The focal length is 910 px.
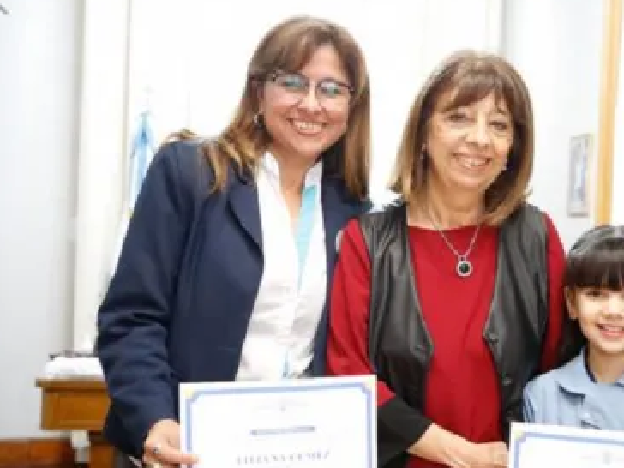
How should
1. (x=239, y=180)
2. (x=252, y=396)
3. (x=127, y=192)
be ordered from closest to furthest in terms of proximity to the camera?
(x=252, y=396)
(x=239, y=180)
(x=127, y=192)

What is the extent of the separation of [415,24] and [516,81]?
3.98 meters

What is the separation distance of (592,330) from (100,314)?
0.84 m

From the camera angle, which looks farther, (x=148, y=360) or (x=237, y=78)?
(x=237, y=78)

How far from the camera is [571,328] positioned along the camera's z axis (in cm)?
156

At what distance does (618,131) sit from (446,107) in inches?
121

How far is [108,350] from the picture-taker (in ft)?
5.03

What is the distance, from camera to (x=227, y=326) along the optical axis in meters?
1.53

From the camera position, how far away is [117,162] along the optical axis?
17.2ft

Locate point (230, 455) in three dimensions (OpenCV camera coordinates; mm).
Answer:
(-119, 326, 1351)

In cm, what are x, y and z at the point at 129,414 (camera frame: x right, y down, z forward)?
(-29, 29, 148)

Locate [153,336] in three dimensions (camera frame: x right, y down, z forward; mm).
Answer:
(-260, 170, 1528)

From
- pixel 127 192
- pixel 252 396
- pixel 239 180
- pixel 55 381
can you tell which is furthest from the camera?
pixel 127 192

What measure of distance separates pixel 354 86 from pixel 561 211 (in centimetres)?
362

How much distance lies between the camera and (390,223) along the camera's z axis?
5.20 feet

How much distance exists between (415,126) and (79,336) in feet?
12.8

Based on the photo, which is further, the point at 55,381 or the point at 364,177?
the point at 55,381

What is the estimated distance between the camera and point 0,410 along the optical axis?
5230mm

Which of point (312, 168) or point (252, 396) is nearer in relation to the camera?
point (252, 396)

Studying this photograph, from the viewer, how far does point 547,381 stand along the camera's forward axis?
1.49 metres

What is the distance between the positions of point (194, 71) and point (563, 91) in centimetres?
207

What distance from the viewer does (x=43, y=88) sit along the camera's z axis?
5.33 meters

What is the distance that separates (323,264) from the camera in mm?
1602
